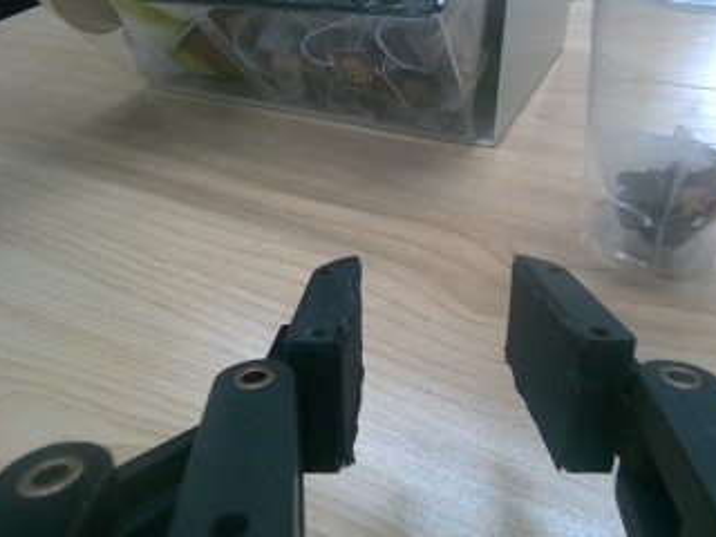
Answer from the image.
A straight line from the tea bag @ (676, 186) to the point at (441, 142) would be 12.5cm long.
In this photo, of the tea bag @ (676, 186) and the point at (130, 381), the one closer to the camera is the tea bag @ (676, 186).
The point at (258, 231) lies at a distance from the point at (130, 381) of about 8.0cm.
Straight-line distance, the point at (464, 515) to the point at (173, 121): 28.1cm.
The camera is separated from the point at (432, 488) by 12.9cm.
Along the camera's viewing axis, the point at (258, 231) is 21.9cm out.
The depth of the point at (415, 484) is 13.1cm.
